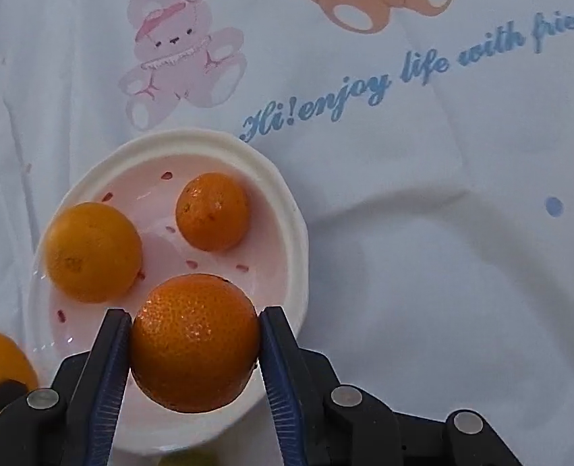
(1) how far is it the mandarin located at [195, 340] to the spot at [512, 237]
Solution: 16.0 cm
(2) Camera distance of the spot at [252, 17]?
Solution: 27.8 cm
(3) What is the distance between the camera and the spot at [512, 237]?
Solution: 18.4 cm
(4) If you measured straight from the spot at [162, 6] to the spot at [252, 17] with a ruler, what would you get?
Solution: 10.2 cm
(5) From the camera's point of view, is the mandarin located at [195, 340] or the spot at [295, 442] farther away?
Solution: The mandarin located at [195, 340]
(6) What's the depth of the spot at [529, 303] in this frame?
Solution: 17.4 cm
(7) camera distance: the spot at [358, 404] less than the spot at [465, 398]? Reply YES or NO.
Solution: YES
